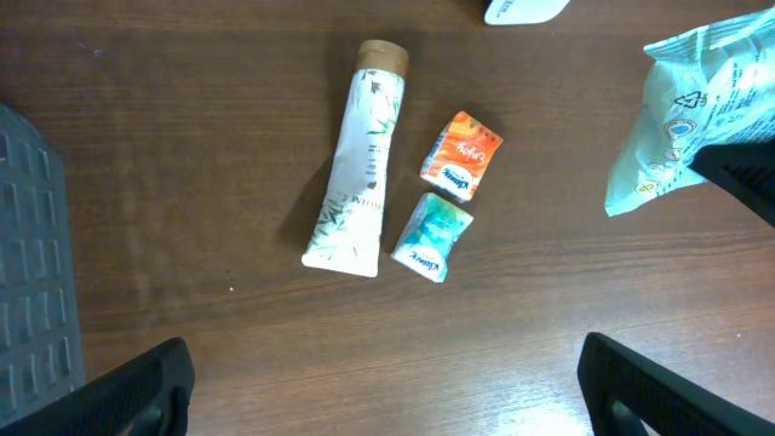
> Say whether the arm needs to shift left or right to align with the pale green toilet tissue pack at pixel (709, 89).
Right
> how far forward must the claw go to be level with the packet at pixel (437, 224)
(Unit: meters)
0.255 meters
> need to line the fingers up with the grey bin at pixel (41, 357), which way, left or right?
Left
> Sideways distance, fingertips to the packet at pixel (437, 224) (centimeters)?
Right: 4.6 centimeters
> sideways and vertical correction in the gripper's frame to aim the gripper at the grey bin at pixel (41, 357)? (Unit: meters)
Left: 0.234 meters, down: 0.128 meters
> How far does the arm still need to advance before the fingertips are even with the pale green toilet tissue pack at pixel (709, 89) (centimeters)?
11.3 centimeters
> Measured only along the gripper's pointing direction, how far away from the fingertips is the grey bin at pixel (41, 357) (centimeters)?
12.3 centimeters
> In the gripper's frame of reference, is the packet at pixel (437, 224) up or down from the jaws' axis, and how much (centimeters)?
Down: 9.3 centimeters
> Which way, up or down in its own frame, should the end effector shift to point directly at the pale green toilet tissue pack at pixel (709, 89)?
Up
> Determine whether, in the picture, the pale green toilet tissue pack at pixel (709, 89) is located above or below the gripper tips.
Above
